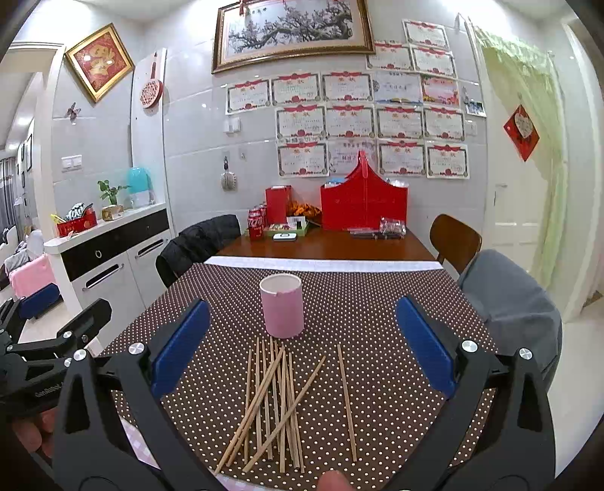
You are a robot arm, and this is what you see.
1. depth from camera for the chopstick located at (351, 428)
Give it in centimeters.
About 22.5cm
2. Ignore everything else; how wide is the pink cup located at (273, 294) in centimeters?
About 7.5cm
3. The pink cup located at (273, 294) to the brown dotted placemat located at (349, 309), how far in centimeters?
About 20.1cm
